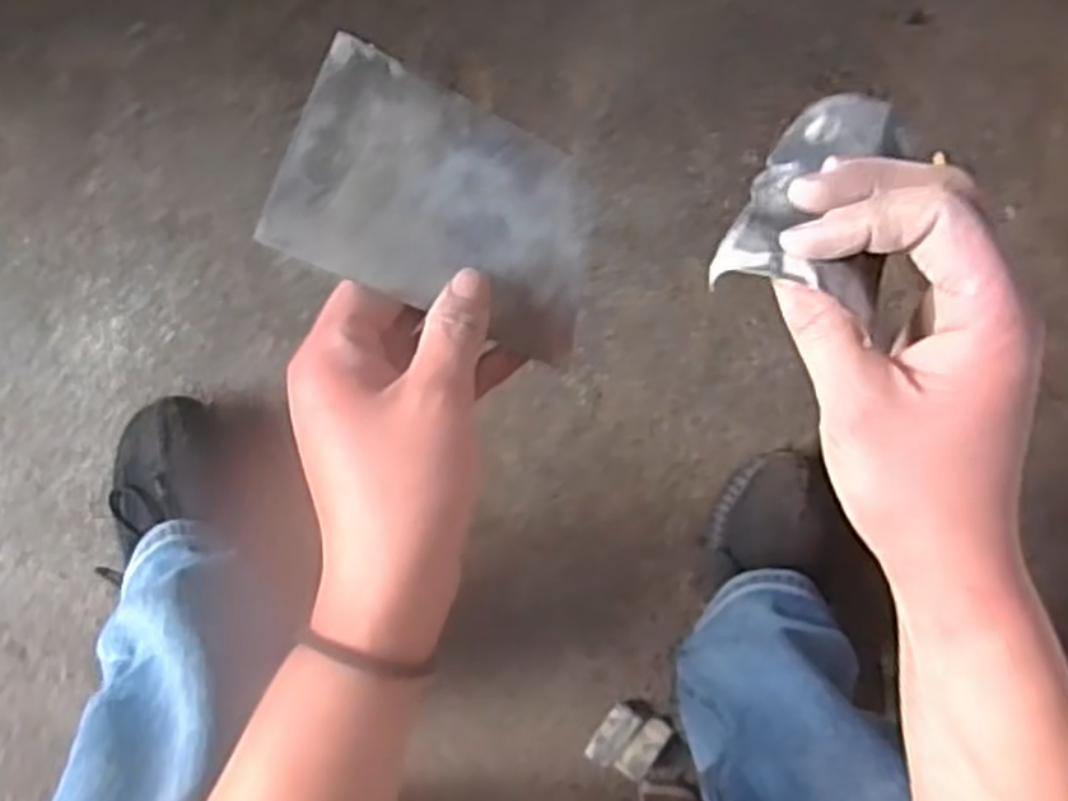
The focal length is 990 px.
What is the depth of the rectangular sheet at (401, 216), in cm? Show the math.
Endpoints: (289, 138), (585, 267)
Real size ≈ 11.5 cm
Size in pixels = √((585 − 289)² + (267 − 138)²) = 323 px
Distance = focal length × real size / size in pixels = 990 × 11.5 / 323 = 35.2 cm
